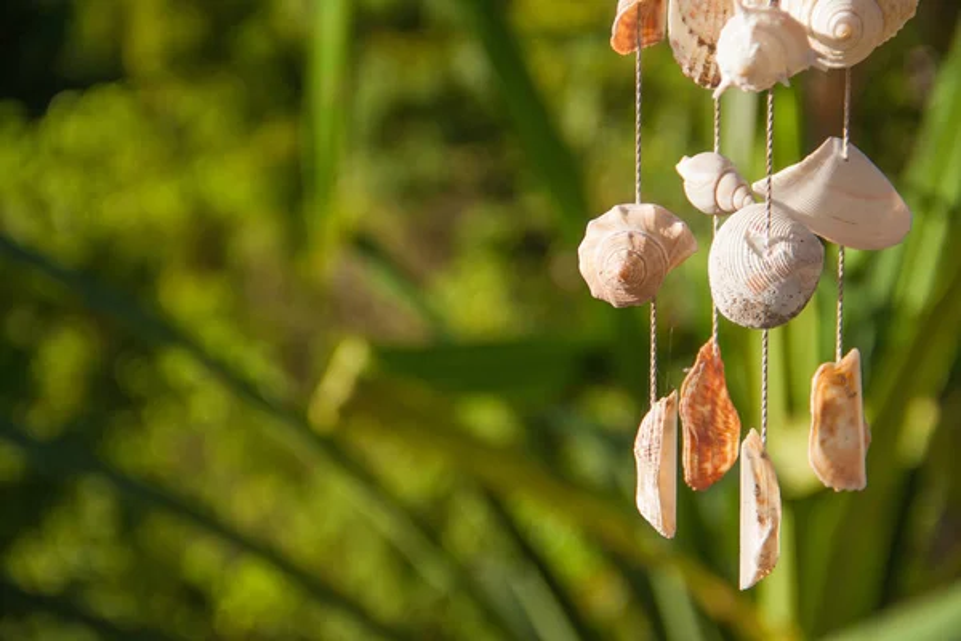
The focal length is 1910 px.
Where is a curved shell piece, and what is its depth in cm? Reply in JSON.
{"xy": [841, 197], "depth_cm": 54.6}
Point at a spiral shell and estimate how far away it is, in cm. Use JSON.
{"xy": [763, 268], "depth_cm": 53.1}
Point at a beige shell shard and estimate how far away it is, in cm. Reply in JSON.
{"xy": [758, 513], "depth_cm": 56.3}
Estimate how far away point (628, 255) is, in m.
0.55
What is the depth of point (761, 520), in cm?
56.3
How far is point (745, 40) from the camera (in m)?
0.52
